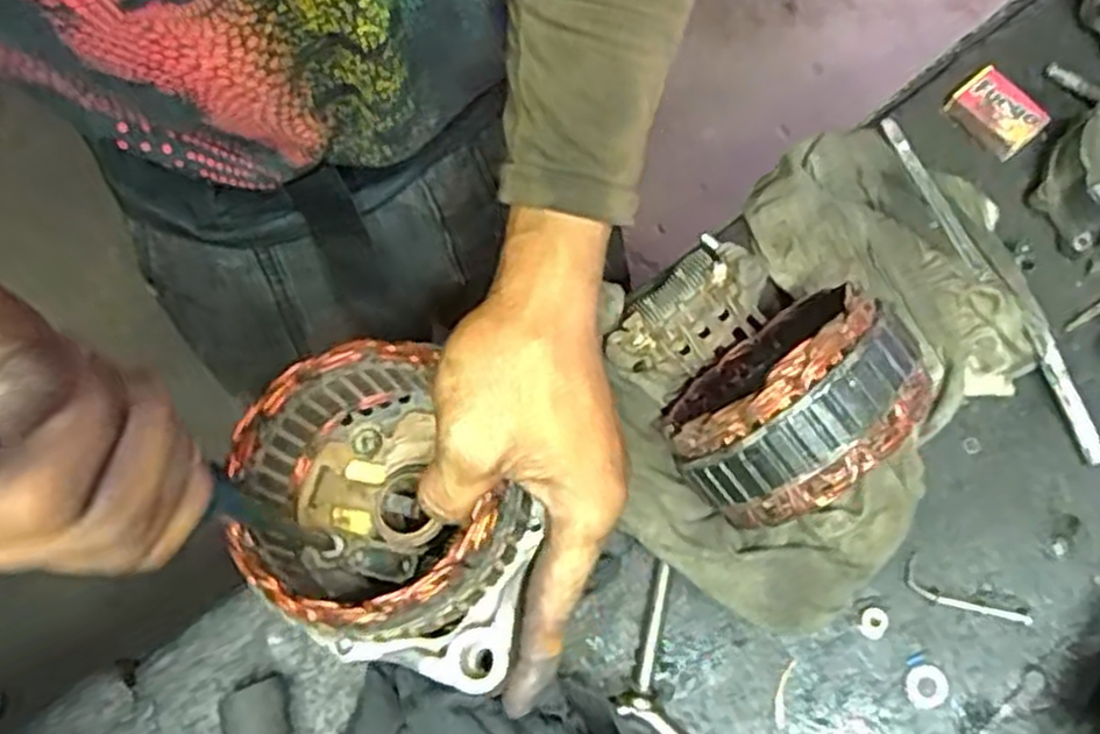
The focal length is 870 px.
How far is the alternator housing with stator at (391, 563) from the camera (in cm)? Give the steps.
Endpoints: (428, 342), (428, 678)
True size: about 13.9 cm
Apparent size = 678 - 342 = 336 px
Distance from the camera = focal length * true size / apparent size = 870 * 13.9 / 336 = 36.0 cm
